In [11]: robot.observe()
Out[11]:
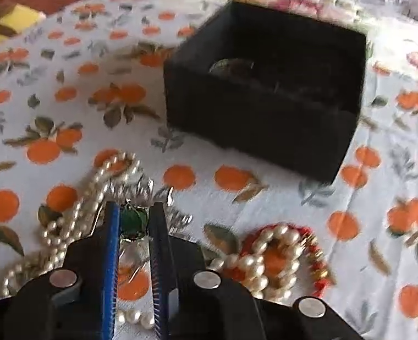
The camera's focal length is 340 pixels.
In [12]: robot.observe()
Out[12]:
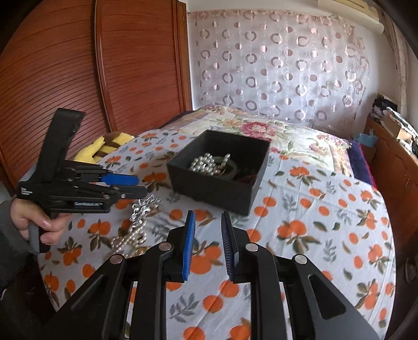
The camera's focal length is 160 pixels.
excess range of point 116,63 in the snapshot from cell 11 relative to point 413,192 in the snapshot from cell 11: 8.9cm
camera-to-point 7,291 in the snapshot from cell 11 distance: 15.1cm
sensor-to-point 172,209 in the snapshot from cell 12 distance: 22.9cm
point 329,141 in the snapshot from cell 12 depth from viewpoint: 94.2cm
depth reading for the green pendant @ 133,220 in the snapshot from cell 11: 11.6cm
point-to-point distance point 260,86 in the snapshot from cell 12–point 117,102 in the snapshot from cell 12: 166.9cm
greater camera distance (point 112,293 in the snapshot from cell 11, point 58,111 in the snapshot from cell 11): point 58,111 in the snapshot from cell 11
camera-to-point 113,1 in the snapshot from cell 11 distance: 41.2cm
